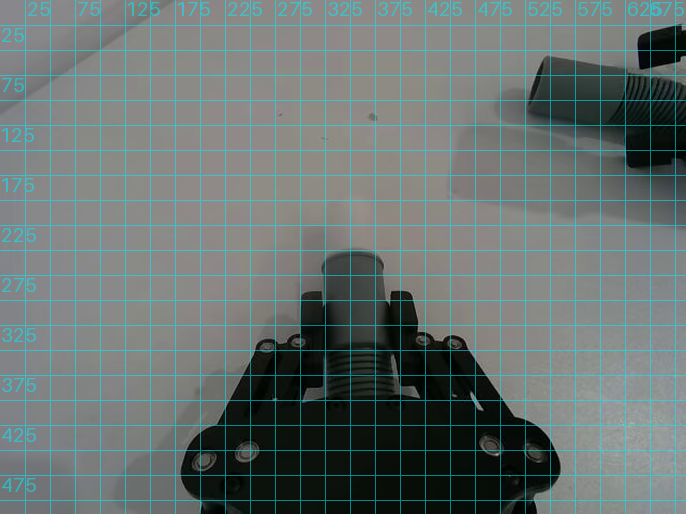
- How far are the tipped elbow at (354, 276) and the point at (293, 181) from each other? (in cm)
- I get 7.5 centimeters.
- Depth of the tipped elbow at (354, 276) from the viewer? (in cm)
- Roughly 15.8 centimeters.
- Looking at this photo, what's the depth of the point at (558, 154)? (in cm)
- Its depth is about 21.6 centimeters.
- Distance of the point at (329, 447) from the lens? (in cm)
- Approximately 9.8 centimeters.
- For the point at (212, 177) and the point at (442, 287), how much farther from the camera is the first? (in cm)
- 3.6 centimeters more distance.
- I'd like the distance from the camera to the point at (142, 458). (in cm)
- Roughly 15.3 centimeters from the viewpoint.
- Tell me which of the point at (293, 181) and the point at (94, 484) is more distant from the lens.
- The point at (293, 181) is more distant.
